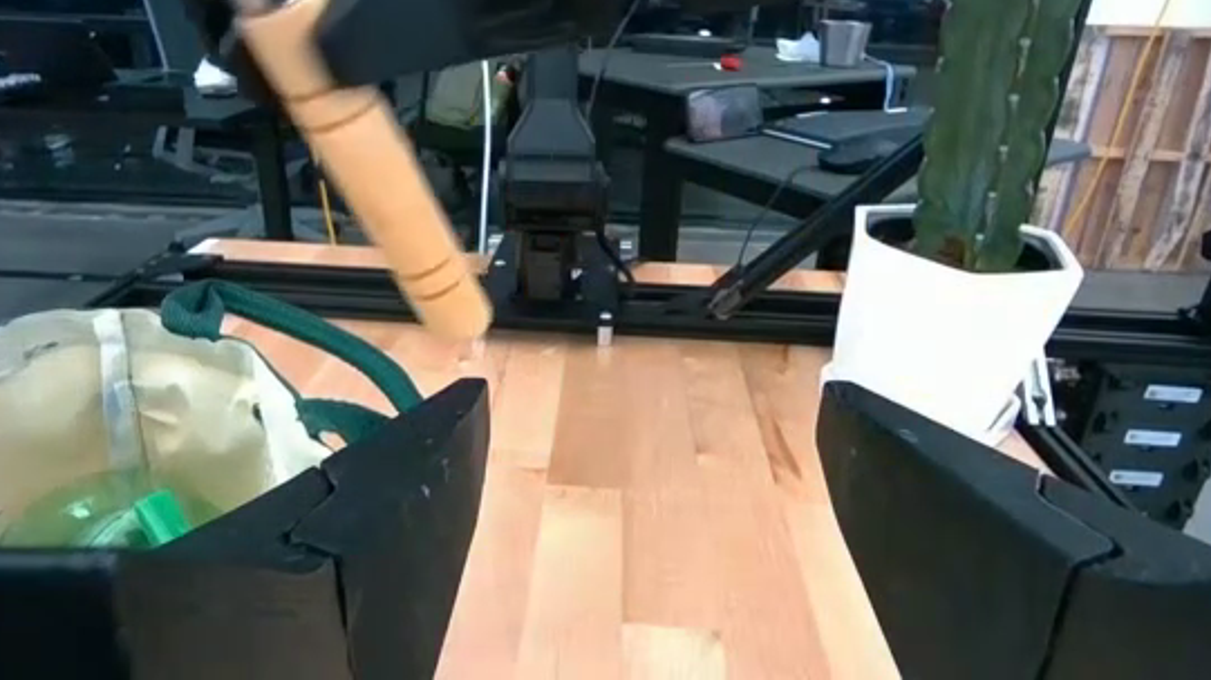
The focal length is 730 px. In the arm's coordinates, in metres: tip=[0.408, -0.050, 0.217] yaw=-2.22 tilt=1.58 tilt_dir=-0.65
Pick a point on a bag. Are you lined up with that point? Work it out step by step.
Bag: at (77, 397)
Going straight down, the gripper lands: below the picture
Error right in the picture ≈ -0.202 m
Error up in the picture ≈ 0.150 m
Picture right, in the arm's axes = (cos(yaw), sin(yaw)) = (cos(-2.22), sin(-2.22)) = (-0.605, -0.797)
Picture up, in the arm's axes = (-sin(yaw), cos(yaw)) = (0.797, -0.605)
Move = error right × picture right + error up × picture up = -0.202 × (-0.605, -0.797) + 0.150 × (0.797, -0.605) = (0.242, 0.070) m
New position = tip + move = (0.408, -0.050) + (0.242, 0.070) = (0.650, 0.020) m
Length of the move = √(0.242² + 0.070²) = 0.252 m
Lined up (within 0.02 m)? 0.252 ≥ 0.02, so no
